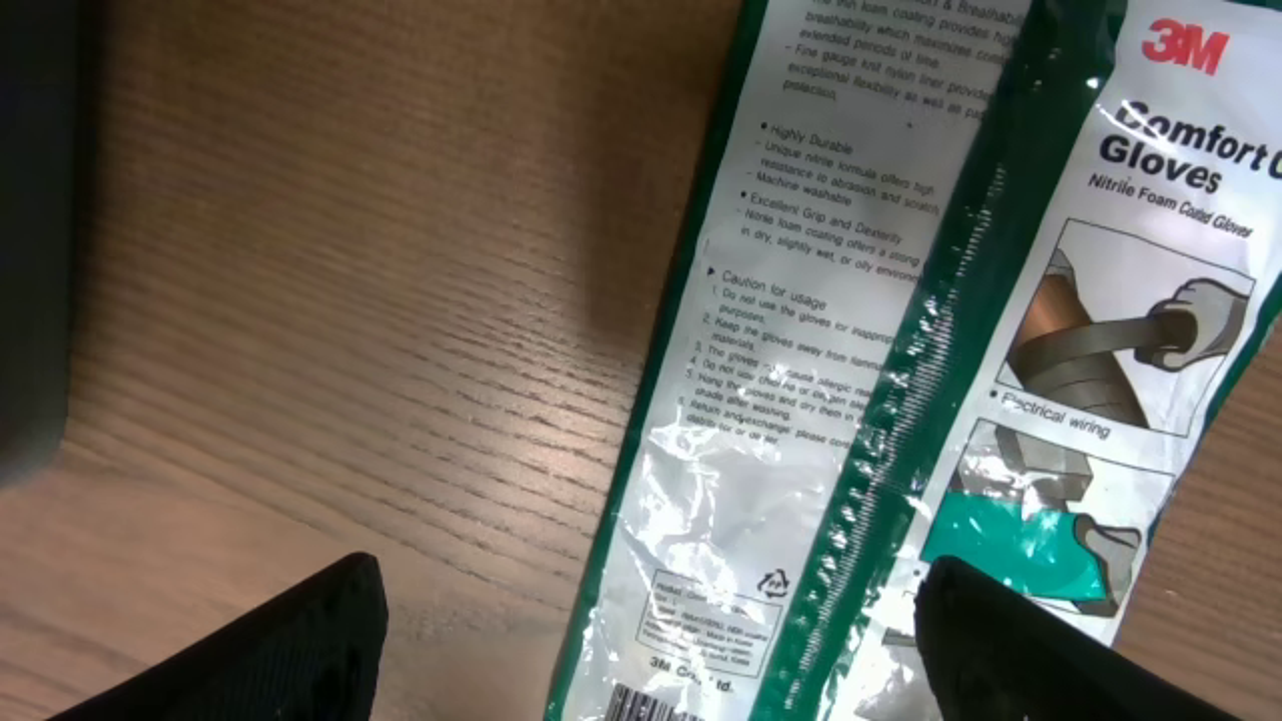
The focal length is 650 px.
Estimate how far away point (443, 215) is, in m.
0.164
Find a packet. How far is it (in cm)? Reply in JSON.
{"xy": [972, 299], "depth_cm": 15.0}
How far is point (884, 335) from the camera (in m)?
0.153
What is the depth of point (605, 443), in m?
0.176
